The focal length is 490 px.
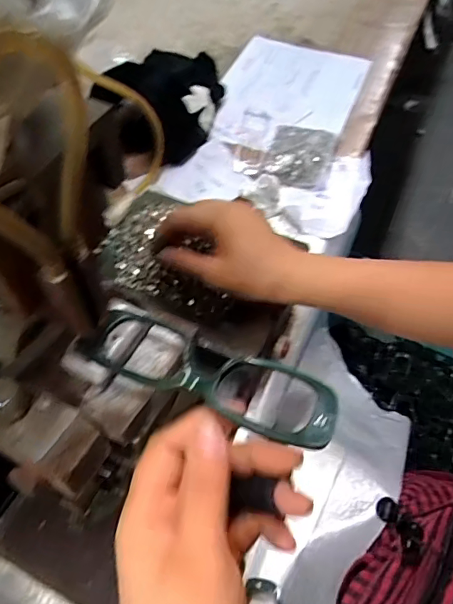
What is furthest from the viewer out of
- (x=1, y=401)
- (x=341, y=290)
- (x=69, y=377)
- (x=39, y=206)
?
(x=341, y=290)

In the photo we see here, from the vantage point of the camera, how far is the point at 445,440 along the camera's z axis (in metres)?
1.111

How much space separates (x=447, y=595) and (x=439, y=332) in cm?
20.8

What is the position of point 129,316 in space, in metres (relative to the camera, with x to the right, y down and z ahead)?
(-0.058, 0.008, 0.296)

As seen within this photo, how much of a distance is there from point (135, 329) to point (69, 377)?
1.80 inches

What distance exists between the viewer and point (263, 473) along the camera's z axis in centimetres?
25.3

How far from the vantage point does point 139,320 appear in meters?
0.296

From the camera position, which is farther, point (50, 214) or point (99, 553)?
point (99, 553)

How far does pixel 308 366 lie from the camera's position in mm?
816

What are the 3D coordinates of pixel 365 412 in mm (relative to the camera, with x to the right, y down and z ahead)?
(223, 178, 802)

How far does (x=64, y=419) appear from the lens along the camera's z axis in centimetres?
26.1

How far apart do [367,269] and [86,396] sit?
0.260 metres

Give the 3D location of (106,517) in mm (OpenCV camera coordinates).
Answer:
(-91, 164, 382)

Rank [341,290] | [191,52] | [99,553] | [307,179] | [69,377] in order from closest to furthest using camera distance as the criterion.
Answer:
[69,377] → [99,553] → [341,290] → [307,179] → [191,52]

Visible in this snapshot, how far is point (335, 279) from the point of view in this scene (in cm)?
41.5

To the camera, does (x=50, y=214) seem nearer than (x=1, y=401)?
Yes

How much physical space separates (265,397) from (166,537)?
28.5cm

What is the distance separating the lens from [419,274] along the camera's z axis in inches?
16.32

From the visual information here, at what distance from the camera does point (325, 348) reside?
837mm

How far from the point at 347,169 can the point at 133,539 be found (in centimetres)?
65.3

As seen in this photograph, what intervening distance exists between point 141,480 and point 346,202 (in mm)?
543

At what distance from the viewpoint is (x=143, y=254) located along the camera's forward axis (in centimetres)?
50.9

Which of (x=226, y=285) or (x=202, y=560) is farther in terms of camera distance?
(x=226, y=285)
